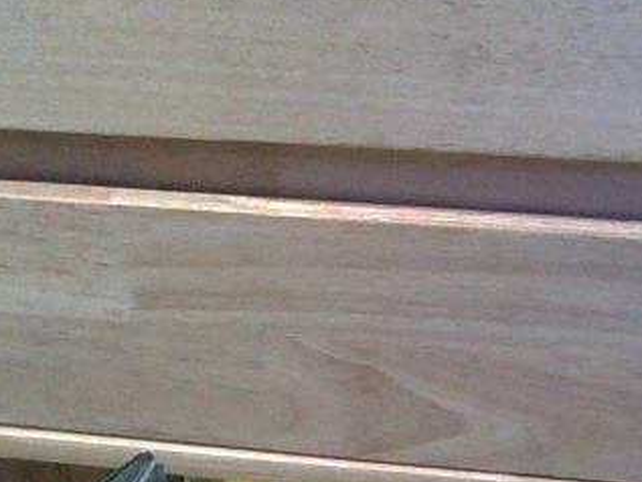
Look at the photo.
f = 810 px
Find which of the surface at column 361, row 191 and the surface at column 345, row 460 lies farther from the camera.
the surface at column 345, row 460
Does the shelf seen at column 377, row 333 fall at a range of less than 30 inches from the camera? (Y/N)
Y
Checking: how far is the surface at column 258, row 418 from my camera right now? Roughly is fine. Write numbers in words.
fifteen inches
is the camera less than 9 inches away from the surface at column 434, row 302
(Y/N)
N
If I'm looking through this camera, how far away is the surface at column 266, row 197? Roughly is fine. Write numbers in words.
thirteen inches
